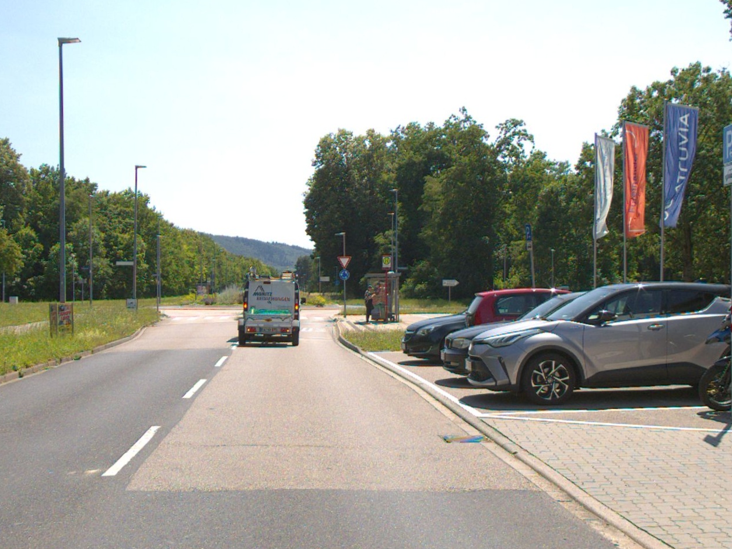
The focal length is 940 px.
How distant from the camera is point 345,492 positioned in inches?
287

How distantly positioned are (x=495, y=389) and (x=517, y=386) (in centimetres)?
31

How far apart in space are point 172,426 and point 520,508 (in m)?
5.27

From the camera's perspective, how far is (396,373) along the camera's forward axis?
18.3 meters

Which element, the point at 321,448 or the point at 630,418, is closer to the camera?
the point at 321,448

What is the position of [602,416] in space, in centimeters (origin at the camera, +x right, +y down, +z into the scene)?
(281, 162, 1145)

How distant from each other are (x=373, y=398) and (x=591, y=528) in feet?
25.6

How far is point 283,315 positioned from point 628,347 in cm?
1702

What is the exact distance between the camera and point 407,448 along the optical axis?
956 cm

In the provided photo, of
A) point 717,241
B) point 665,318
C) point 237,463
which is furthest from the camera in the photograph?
point 717,241

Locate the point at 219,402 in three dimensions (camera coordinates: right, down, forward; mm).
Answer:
(-2108, 1747, 13403)

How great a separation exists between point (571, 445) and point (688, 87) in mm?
39041

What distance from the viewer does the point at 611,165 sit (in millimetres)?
39301

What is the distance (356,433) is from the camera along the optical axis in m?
10.6

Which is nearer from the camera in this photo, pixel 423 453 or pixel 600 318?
pixel 423 453

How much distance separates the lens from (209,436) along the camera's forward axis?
401 inches

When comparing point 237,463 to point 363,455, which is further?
point 363,455

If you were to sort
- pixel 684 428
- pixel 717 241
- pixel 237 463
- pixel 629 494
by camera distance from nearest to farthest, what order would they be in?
pixel 629 494, pixel 237 463, pixel 684 428, pixel 717 241

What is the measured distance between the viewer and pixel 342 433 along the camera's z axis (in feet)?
34.6

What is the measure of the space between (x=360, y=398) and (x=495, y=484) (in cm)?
640

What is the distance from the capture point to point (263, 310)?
30.2m

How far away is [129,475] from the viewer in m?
7.76

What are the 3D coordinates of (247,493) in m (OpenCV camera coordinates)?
(-0.91, 1.61, 7.19)
